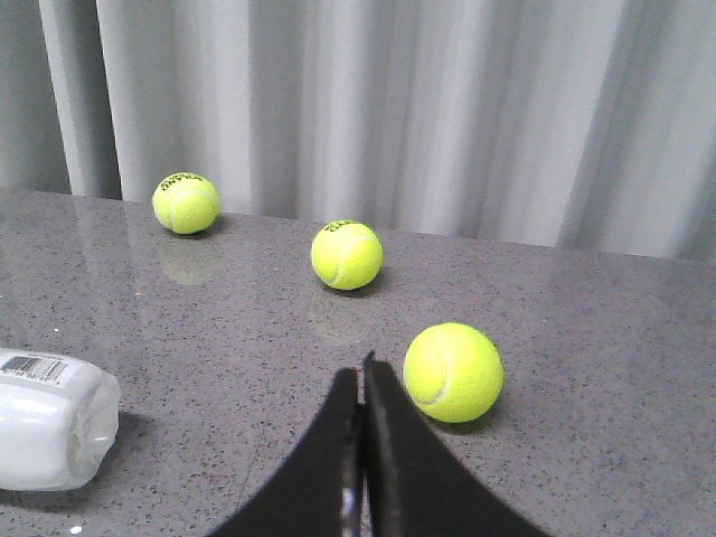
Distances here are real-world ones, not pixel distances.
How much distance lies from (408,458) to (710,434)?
40.8 cm

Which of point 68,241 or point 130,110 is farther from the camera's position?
point 130,110

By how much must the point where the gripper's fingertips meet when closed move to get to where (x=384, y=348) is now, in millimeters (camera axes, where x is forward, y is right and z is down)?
(337, 22, 45)

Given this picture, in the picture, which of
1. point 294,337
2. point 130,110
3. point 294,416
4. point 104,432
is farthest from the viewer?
point 130,110

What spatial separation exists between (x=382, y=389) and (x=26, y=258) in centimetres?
55.1

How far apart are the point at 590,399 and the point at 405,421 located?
1.233 ft

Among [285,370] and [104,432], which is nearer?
[104,432]

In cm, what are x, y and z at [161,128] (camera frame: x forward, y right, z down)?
(67.7, -23.5, -15.6)

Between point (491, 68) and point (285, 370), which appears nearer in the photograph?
point (285, 370)

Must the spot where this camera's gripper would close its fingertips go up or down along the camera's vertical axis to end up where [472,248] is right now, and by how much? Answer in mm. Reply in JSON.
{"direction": "up", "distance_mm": 40}

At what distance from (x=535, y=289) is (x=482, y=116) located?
0.682 ft

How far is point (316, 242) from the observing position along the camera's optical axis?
0.519m

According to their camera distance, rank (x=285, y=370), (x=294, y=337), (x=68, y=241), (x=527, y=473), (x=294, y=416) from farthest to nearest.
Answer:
1. (x=68, y=241)
2. (x=294, y=337)
3. (x=285, y=370)
4. (x=294, y=416)
5. (x=527, y=473)

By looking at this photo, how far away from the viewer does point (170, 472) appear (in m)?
0.332

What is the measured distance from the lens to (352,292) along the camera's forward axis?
527mm

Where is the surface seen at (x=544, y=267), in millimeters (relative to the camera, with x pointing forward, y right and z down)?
(603, 207, 14)

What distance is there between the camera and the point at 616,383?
43.4 centimetres

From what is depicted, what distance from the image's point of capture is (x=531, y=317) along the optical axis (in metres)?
0.511

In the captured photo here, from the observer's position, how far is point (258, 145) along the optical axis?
659 mm

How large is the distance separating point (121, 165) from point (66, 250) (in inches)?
6.40

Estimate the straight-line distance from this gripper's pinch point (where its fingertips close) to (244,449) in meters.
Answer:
0.262

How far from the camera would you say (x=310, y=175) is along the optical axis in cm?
69.5

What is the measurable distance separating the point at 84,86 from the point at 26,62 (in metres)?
0.078

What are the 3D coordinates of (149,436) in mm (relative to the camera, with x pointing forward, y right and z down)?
(356, -131, 116)

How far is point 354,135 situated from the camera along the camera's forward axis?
0.642m

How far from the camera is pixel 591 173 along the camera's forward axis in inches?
25.80

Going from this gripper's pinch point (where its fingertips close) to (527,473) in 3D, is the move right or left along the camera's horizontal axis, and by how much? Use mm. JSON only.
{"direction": "right", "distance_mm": 106}
